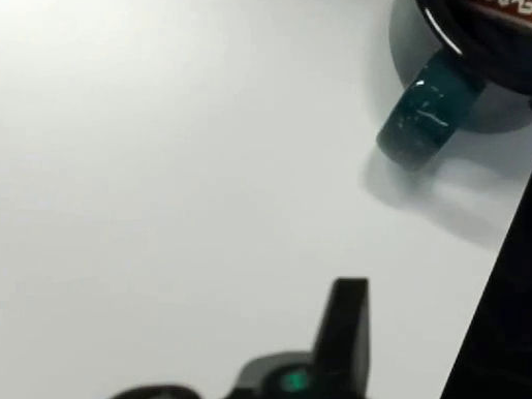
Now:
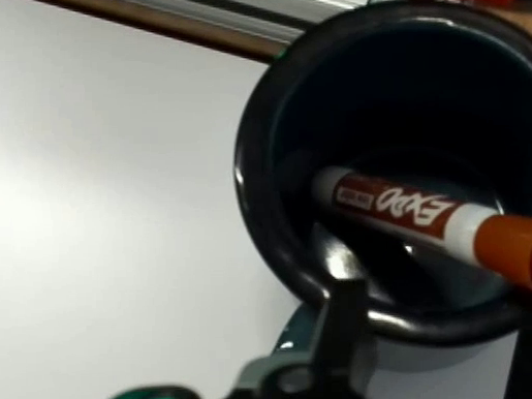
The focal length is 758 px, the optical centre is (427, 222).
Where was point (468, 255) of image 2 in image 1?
out of view
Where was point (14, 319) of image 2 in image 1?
[180, 42]
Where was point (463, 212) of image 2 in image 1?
out of view
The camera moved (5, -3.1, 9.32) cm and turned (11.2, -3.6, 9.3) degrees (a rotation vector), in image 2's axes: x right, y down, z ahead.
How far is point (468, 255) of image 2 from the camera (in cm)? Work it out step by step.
Match in image 1: out of view, so can't triangulate
Depth by eye ≈ 20.5 cm
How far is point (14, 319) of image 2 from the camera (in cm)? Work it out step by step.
Match in image 1: (180, 42)
Lens distortion: small
Corrected for the turn = (180, 42) rotated by (-11.2, 3.6, -9.3) degrees = (223, 231)
Parallax in x = 223 − 14 = 209 px
Pixels from centre = 223 − 427 = -204 px
Depth = (focal length × move right − pixels from centre × move ahead) / parallax = (758 × 5 − (-204) × 9.32) / 209 = (3790 − (-1901.28)) / 209 = 5691.28 / 209 = 27.2 cm
